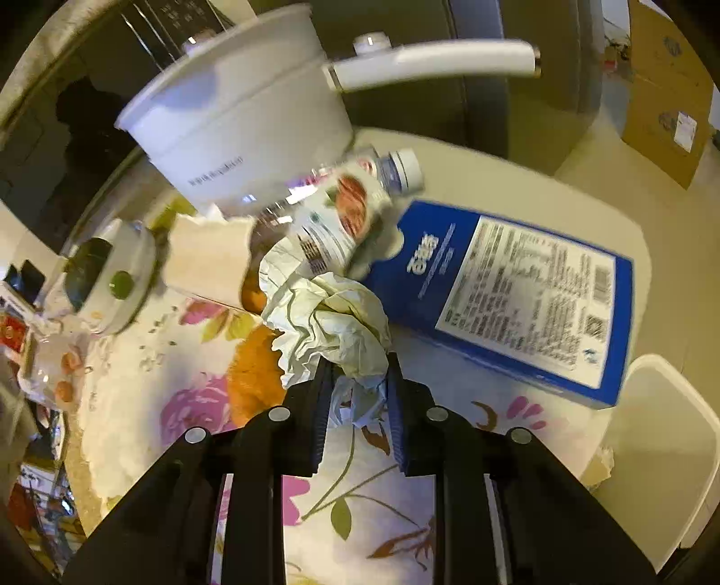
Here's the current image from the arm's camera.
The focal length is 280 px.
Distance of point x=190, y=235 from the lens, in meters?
0.203 m.

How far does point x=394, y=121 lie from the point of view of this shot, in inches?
16.9 in.

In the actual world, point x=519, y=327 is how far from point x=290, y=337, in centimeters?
10.8 cm.

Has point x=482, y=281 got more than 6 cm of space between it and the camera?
Yes.

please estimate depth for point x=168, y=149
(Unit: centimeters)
17.1 cm.

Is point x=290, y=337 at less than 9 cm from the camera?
No.

